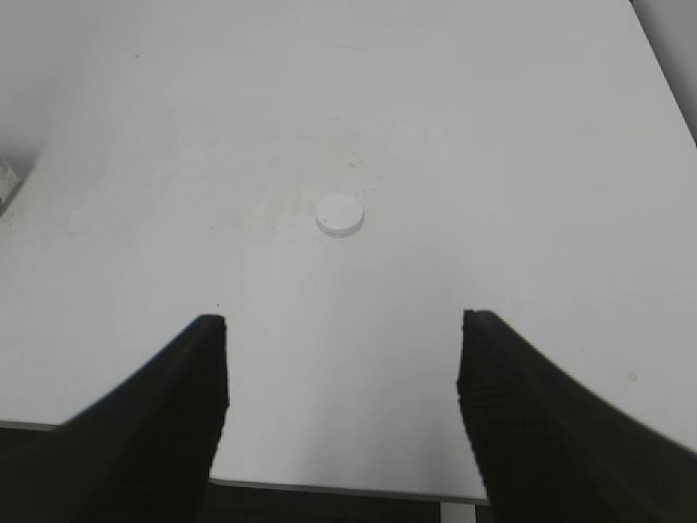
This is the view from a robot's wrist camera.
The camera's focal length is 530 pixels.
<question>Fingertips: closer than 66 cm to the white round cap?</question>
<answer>yes</answer>
